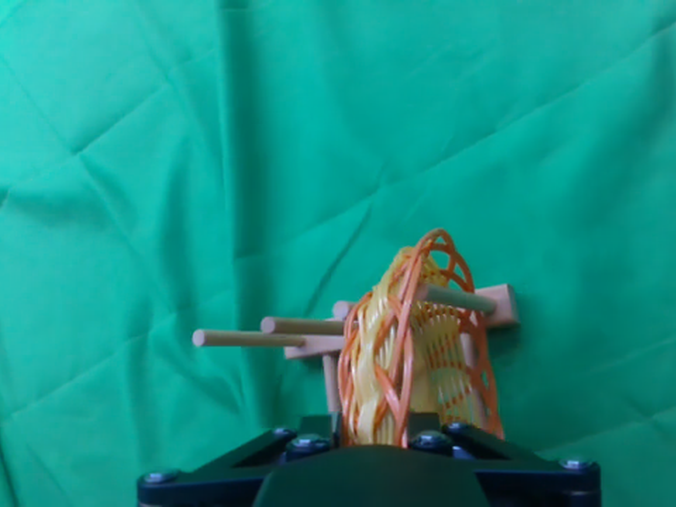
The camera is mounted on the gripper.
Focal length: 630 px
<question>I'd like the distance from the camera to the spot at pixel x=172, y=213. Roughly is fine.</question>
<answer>around 51 cm</answer>
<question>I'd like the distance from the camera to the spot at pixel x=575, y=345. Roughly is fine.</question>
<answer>around 35 cm</answer>
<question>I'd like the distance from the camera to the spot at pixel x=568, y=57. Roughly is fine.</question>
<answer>around 37 cm</answer>
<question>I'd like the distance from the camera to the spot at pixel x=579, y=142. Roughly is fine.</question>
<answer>around 36 cm</answer>
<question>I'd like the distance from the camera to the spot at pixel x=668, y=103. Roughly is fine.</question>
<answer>around 34 cm</answer>
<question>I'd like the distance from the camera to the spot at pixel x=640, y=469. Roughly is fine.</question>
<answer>around 33 cm</answer>
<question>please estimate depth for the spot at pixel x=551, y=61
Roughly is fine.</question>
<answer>around 37 cm</answer>
